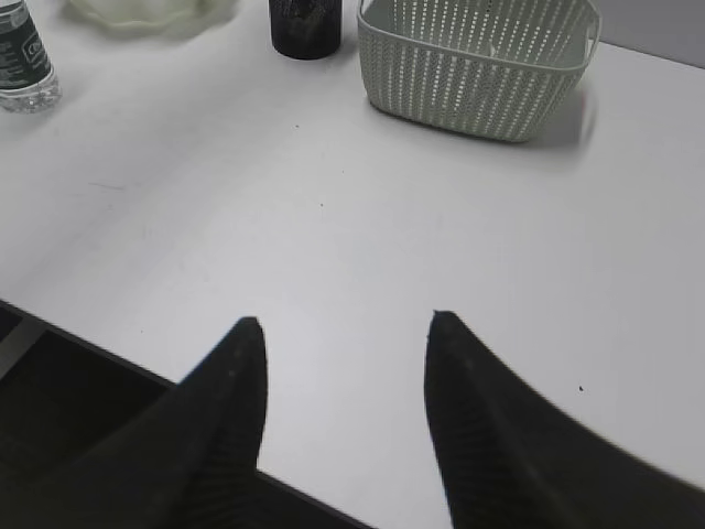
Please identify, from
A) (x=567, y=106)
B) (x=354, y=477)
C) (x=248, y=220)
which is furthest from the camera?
(x=567, y=106)

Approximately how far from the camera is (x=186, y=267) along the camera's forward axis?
0.408 metres

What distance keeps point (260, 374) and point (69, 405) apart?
1.192m

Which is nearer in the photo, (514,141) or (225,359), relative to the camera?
(225,359)

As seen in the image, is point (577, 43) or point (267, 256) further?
point (577, 43)

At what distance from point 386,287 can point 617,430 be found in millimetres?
176

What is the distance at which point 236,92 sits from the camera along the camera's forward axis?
0.543 m

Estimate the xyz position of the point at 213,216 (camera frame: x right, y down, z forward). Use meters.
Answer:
(-0.115, -0.023, 0.440)

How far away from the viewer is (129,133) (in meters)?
0.495

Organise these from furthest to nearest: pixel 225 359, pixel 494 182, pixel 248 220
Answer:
pixel 494 182 → pixel 248 220 → pixel 225 359

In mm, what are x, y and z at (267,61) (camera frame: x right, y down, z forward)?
(-93, -196, 579)

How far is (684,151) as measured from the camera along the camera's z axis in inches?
20.44

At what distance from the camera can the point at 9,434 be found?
107.7cm

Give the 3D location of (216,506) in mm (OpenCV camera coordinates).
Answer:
(-20, 37, 77)

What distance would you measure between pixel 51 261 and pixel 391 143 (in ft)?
0.982

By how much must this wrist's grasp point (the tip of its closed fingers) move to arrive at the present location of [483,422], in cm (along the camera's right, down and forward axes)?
(2.1, 0.2, -3.8)

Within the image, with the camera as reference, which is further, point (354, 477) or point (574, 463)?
point (354, 477)

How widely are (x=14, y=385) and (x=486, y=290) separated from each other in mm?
1124

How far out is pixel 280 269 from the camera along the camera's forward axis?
410 millimetres

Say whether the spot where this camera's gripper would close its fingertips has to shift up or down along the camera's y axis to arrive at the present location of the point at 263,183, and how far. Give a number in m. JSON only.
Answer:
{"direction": "up", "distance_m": 0.078}

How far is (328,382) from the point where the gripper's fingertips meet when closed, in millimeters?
244

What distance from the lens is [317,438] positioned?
33.3 centimetres

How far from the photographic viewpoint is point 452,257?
0.424m

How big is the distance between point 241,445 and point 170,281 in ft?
1.067

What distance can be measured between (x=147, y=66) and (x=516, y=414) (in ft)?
1.880

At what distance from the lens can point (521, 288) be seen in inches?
16.11

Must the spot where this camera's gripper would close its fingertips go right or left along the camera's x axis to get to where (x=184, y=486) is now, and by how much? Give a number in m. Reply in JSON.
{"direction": "left", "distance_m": 0.018}
